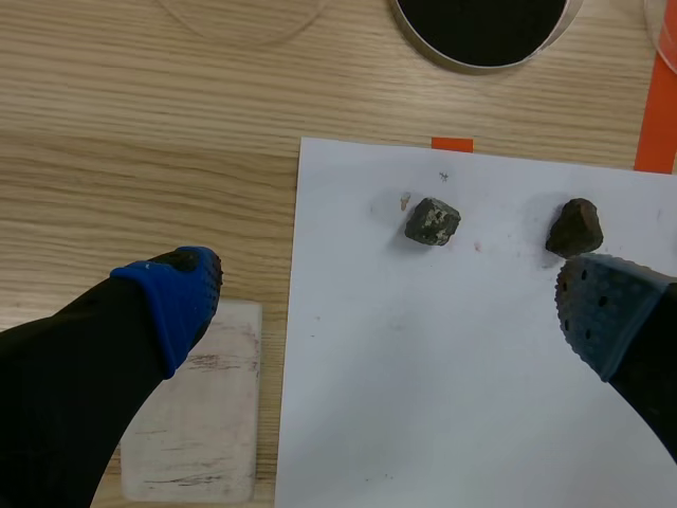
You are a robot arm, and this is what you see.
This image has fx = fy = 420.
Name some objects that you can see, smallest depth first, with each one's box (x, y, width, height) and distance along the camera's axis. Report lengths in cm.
- dark rock: [405, 198, 56, 48]; 17.8 cm
- round black container: [391, 0, 181, 69]; 18.2 cm
- dark rock: [546, 198, 58, 60]; 18.8 cm
- orange tape strip: [432, 138, 42, 15]; 19.5 cm
- white paper sheet: [276, 139, 401, 369]; 21.2 cm

